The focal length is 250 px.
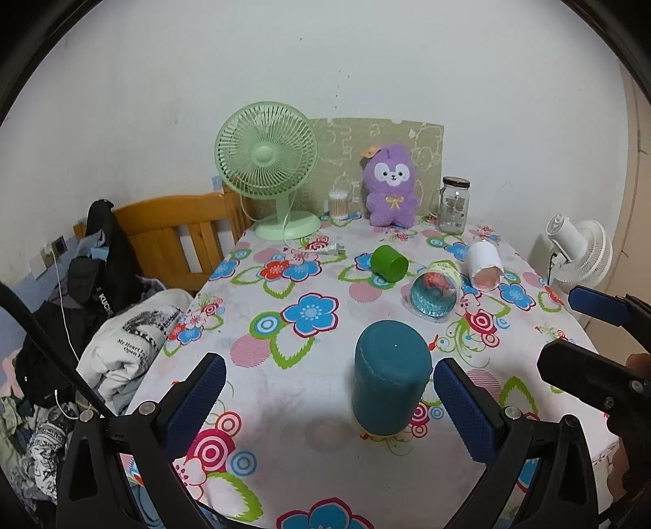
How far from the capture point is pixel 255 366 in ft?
0.936

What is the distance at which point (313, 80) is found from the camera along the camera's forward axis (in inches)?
19.59

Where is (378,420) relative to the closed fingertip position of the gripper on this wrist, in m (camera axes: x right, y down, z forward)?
(0.041, 0.077, 0.050)

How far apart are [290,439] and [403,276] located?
0.317m

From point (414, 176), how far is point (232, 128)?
453 millimetres

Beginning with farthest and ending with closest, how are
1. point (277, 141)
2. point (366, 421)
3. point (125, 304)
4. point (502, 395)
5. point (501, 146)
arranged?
point (125, 304) → point (501, 146) → point (277, 141) → point (502, 395) → point (366, 421)

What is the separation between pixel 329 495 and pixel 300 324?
0.228 metres

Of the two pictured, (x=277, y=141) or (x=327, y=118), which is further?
(x=327, y=118)

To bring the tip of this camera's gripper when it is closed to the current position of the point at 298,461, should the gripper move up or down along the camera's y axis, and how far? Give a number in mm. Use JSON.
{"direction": "down", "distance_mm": 128}

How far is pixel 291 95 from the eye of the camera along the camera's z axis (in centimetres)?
52.3

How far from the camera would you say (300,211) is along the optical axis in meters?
0.688

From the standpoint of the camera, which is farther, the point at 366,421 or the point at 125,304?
the point at 125,304

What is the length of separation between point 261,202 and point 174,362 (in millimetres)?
545

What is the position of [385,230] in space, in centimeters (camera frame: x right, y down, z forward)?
(14.4, -13.4, 60.4)

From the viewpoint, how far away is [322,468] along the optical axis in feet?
0.596

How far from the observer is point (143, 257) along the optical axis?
0.781 m

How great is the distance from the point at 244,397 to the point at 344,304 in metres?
0.200

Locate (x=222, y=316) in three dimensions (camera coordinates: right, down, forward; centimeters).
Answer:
(-16.4, 5.1, 36.4)

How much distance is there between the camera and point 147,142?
57.3cm

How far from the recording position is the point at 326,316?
355 mm

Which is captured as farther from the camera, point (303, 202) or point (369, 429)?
point (303, 202)

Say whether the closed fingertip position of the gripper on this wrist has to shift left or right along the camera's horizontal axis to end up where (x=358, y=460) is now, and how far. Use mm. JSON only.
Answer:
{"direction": "right", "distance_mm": 28}

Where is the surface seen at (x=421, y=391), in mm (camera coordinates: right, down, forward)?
(68, 77, 161)

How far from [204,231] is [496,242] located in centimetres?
86.0

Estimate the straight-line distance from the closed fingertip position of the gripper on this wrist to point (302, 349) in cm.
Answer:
18.5

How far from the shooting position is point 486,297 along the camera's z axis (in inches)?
14.27

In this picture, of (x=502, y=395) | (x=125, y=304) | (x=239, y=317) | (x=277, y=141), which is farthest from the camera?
(x=125, y=304)
